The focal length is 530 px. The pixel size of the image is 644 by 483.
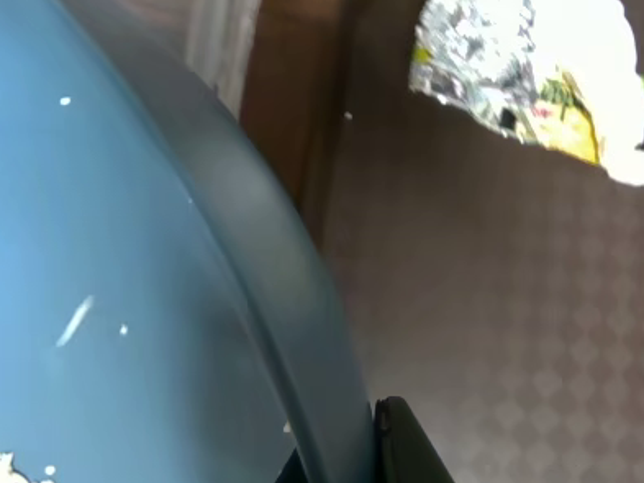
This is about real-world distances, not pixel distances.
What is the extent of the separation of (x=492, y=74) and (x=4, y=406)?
0.812 ft

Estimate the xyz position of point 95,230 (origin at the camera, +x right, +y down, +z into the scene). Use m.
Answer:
(-0.050, -0.003, 0.120)

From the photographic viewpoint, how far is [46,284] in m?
0.13

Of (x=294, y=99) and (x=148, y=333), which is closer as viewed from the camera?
(x=148, y=333)

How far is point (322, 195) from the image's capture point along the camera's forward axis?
0.28 metres

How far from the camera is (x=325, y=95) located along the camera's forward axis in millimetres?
286

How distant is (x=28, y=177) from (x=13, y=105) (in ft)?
0.05

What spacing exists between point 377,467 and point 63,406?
103 mm

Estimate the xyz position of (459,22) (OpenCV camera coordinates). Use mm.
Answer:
(69, -110, 260)

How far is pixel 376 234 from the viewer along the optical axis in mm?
273

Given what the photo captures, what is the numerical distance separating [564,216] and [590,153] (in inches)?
1.41

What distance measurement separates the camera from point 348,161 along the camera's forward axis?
0.918 ft

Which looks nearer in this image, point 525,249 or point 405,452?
point 405,452

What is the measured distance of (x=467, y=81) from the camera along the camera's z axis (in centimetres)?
26.9

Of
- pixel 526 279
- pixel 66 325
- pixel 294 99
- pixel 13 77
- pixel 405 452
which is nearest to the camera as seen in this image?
pixel 405 452

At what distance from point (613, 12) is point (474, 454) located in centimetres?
22.6

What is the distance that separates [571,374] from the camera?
256 millimetres

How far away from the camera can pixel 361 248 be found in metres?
0.27

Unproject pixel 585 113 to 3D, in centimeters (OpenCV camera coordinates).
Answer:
(13.6, -6.6, 26.4)

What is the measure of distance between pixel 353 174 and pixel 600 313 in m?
0.14

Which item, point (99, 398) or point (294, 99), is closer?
point (99, 398)

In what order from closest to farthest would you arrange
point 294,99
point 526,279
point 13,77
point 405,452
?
1. point 405,452
2. point 13,77
3. point 526,279
4. point 294,99

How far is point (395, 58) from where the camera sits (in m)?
0.29
